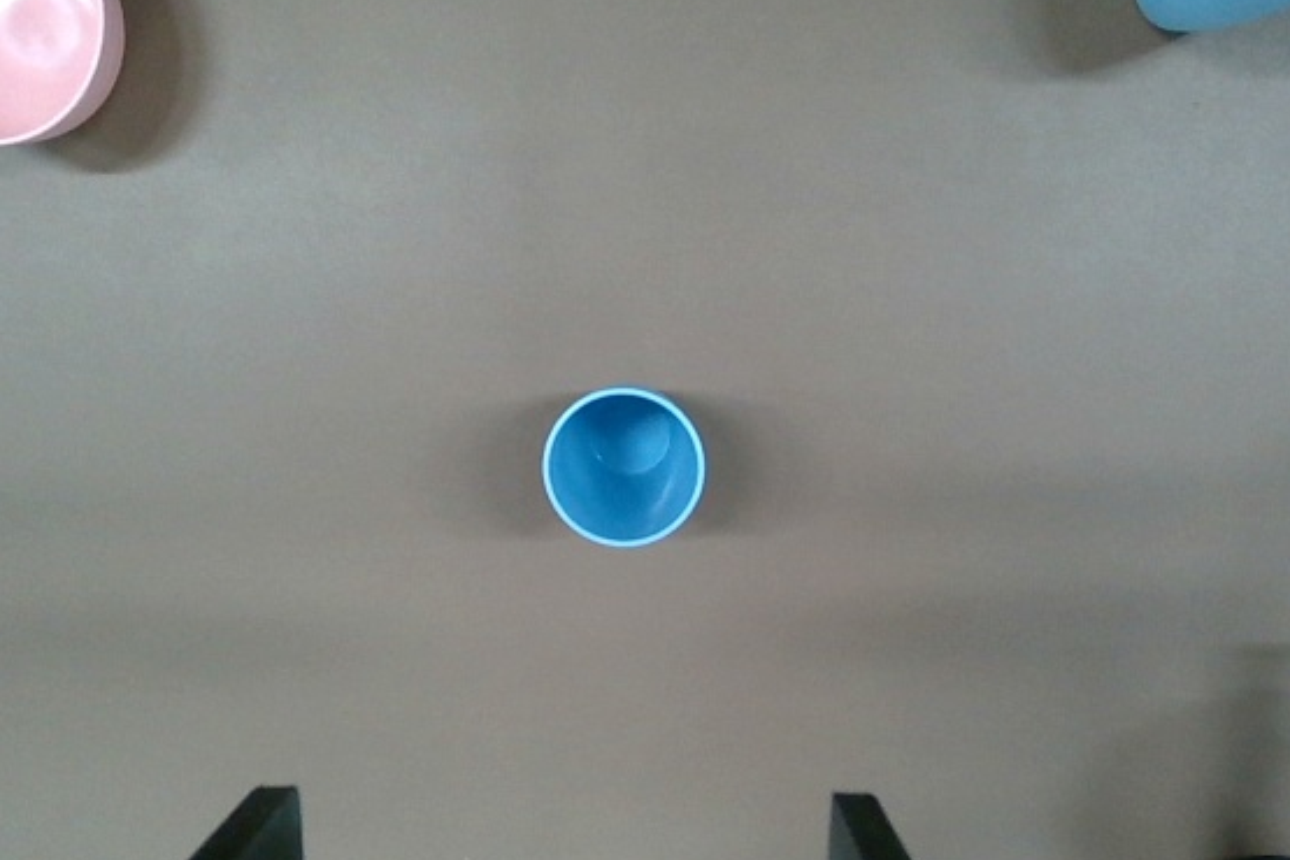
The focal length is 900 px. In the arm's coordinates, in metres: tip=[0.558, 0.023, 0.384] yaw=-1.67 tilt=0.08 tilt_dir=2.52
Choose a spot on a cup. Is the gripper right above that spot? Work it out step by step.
Cup: pixel (624, 454)
Where the gripper would land: (634, 468)
Gap right in the image ≈ -0.006 m
Gap up in the image ≈ 0.008 m
Image right, in the arm's axes = (cos(yaw), sin(yaw)) = (cos(-1.67), sin(-1.67)) = (-0.099, -0.995)
Image up, in the arm's axes = (-sin(yaw), cos(yaw)) = (0.995, -0.099)
Move = gap right × image right + gap up × image up = -0.006 × (-0.099, -0.995) + 0.008 × (0.995, -0.099) = (0.009, 0.005) m
Goal = tip + move = (0.558, 0.023) + (0.009, 0.005) = (0.567, 0.028) m
Distance to move = √(0.009² + 0.005²) = 0.010 m
Lined up (within 0.02 m)? 0.010 < 0.02, so yes
